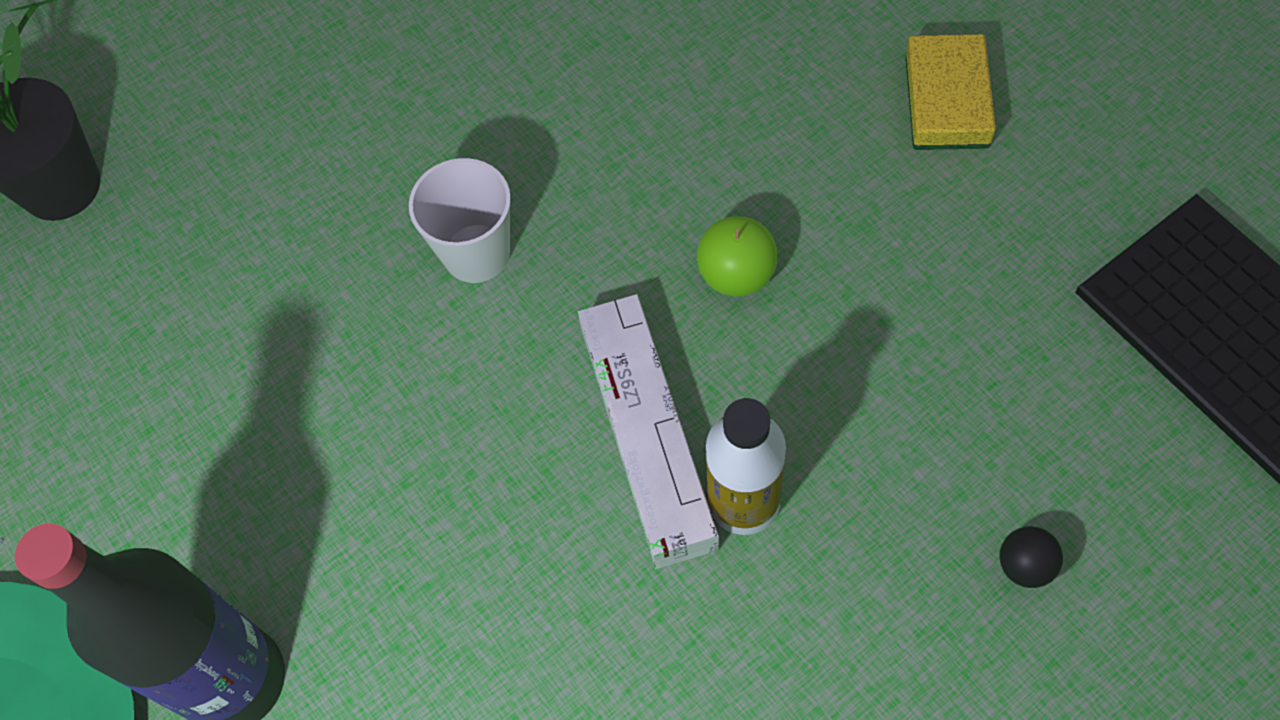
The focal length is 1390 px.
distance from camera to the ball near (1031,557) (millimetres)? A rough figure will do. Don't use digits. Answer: Nine hundred forty-nine millimetres
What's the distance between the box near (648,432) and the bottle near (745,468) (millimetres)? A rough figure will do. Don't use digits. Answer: One hundred twenty-four millimetres
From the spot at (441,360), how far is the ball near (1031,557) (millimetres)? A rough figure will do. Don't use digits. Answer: Four hundred sixty-three millimetres
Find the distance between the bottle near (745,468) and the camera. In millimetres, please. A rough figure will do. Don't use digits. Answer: Nine hundred four millimetres
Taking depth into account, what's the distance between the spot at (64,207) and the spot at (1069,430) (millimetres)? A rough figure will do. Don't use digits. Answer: Eight hundred eighteen millimetres
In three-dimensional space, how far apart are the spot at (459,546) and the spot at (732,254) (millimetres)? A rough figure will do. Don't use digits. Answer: Two hundred ninety-seven millimetres
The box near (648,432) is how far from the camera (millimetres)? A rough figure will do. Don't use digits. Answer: One thousand ten millimetres
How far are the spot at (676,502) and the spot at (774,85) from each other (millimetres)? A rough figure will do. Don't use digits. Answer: Three hundred ninety-three millimetres
